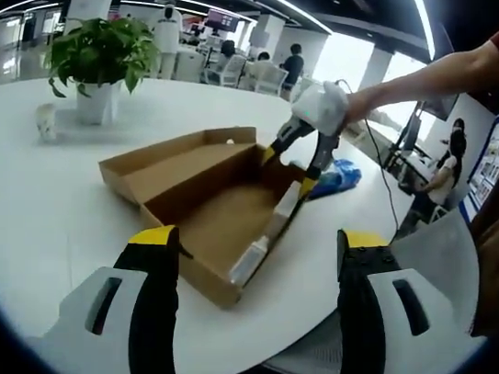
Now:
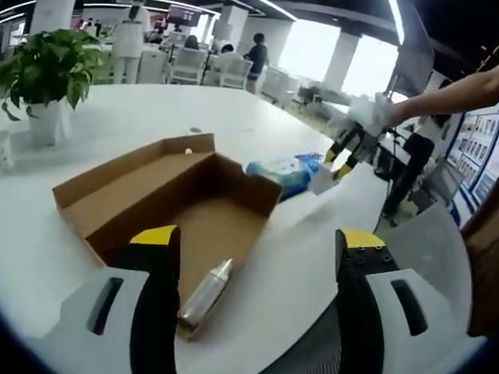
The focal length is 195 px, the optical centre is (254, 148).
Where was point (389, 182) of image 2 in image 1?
[411, 196]
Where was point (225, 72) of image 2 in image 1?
[260, 79]
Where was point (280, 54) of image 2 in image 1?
[315, 66]
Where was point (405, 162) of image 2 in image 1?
[428, 179]
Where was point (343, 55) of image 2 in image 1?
[375, 71]
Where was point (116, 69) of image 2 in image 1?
[152, 66]
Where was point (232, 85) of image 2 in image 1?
[267, 93]
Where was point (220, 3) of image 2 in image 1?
[257, 10]
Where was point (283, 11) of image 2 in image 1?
[319, 23]
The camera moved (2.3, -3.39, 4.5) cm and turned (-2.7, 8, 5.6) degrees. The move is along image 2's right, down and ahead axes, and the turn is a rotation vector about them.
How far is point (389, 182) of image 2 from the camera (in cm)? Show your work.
Match in image 1: (411, 196)
Lens distortion: too large to triangulate
Depth by eye ≈ 74.3 cm
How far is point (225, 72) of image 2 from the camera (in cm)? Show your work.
Match in image 1: (260, 79)
Lens distortion: too large to triangulate
Depth by eye ≈ 302.9 cm
